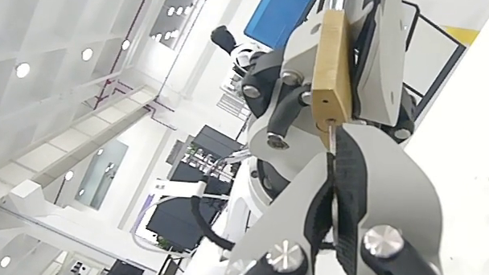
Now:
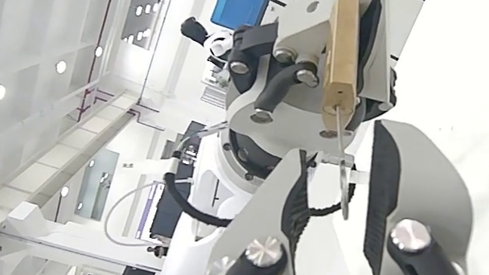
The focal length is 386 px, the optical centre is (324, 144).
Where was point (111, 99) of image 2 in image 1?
[130, 92]
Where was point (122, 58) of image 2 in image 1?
[147, 54]
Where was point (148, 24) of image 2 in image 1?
[177, 25]
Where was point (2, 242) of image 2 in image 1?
[0, 216]
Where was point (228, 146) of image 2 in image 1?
moved
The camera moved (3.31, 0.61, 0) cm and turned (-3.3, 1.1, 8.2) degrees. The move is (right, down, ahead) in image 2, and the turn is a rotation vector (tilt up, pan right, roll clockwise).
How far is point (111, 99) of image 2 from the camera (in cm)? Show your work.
In image 1: (130, 92)
Lens distortion: too large to triangulate
Depth ≈ 580.7 cm
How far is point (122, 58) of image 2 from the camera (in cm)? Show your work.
In image 1: (147, 54)
Lens distortion: too large to triangulate
Depth ≈ 576.2 cm
